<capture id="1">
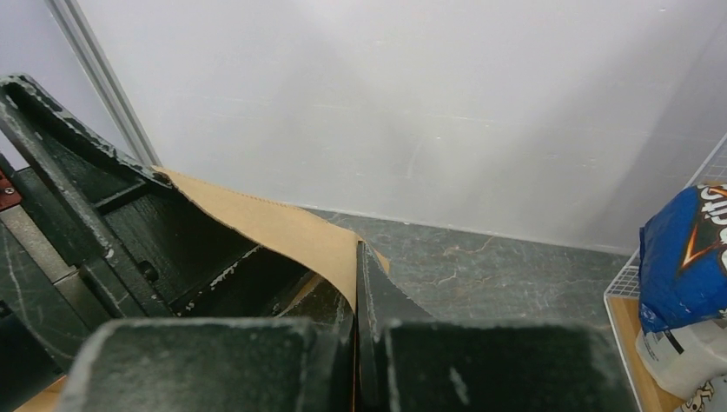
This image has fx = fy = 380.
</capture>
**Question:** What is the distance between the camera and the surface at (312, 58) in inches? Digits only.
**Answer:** 22.4

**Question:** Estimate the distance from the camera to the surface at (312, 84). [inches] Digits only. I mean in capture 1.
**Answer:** 23.6

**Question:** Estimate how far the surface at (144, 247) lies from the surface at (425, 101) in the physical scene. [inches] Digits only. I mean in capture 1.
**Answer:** 20.3

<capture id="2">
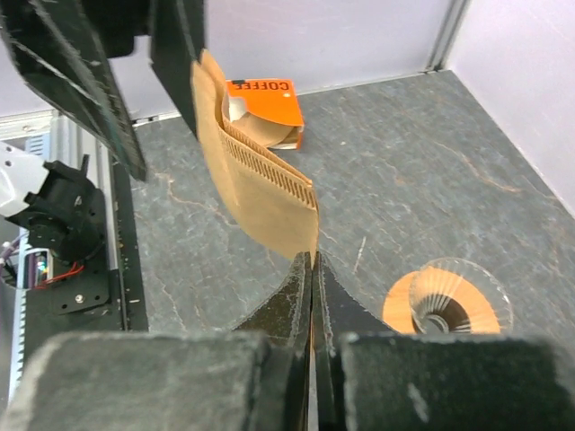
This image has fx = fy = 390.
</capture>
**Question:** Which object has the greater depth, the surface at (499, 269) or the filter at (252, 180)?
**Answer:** surface at (499, 269)

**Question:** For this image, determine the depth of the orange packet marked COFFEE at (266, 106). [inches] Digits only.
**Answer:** 26.7

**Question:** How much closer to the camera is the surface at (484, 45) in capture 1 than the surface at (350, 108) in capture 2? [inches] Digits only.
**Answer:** 10.8

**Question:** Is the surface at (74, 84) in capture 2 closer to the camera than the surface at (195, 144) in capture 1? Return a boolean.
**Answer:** True

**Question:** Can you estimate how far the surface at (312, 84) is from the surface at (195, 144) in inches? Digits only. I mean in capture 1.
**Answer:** 12.3

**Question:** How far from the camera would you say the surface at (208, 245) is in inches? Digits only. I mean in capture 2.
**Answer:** 23.3

